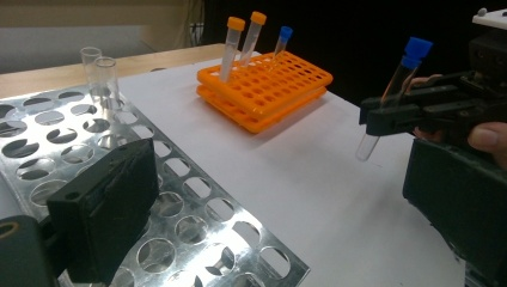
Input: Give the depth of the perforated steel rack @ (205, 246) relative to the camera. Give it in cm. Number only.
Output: 14.9
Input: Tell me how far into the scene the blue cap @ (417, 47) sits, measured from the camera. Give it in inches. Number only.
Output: 7.6
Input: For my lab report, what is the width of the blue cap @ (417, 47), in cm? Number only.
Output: 1.4
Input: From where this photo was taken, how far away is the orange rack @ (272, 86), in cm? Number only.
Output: 39.1
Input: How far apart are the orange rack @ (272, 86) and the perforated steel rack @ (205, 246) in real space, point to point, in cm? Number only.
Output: 28.8
